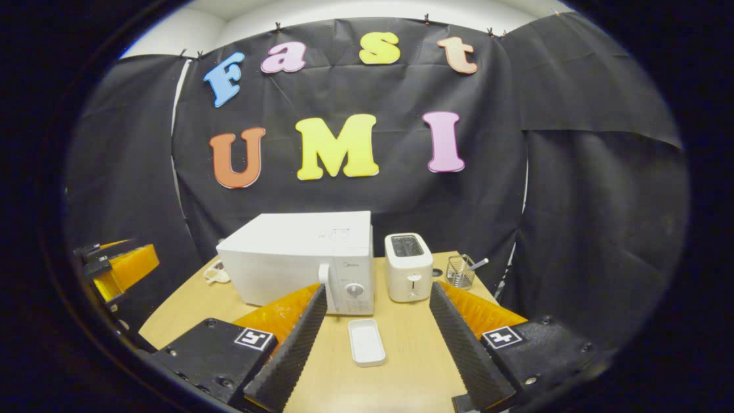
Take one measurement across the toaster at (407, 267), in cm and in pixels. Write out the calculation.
Real size ≈ 12.8 cm
Endpoints: (386, 268), (432, 266)
Apparent size = √((432 − 386)² + (268 − 266)²) = 46 px
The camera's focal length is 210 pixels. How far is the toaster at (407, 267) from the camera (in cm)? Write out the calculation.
Distance from the camera = focal length × real size ÷ apparent size = 210 × 12.8 ÷ 46 = 58.4 cm
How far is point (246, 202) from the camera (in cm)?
88.3
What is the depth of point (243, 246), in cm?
47.1
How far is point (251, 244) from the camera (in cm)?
48.5
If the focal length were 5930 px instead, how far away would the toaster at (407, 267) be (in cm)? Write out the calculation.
Distance from the camera = focal length × real size ÷ apparent size = 5930 × 12.8 ÷ 46 = 1650.1 cm
